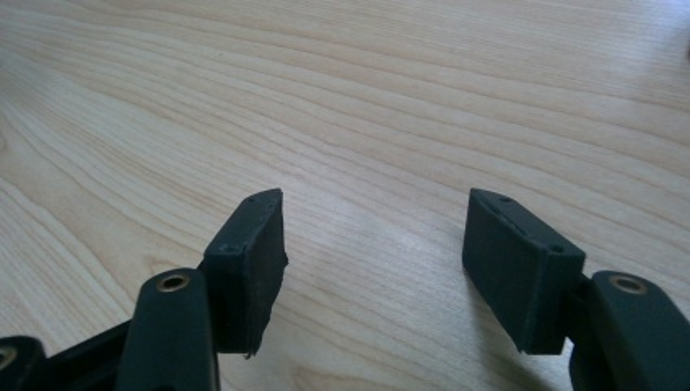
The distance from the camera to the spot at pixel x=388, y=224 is 120 millimetres.
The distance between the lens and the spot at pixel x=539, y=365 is 88 millimetres.
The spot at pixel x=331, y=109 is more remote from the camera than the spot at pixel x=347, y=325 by 49 millimetres.
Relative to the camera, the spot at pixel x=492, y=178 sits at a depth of 121 millimetres.
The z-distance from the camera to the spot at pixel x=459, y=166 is 126 millimetres.
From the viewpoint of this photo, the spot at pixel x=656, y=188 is 107 millimetres away.
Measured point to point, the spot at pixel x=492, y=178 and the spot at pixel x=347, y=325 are 68 millimetres apart.
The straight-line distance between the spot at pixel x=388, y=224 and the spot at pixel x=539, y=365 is 57 millimetres.
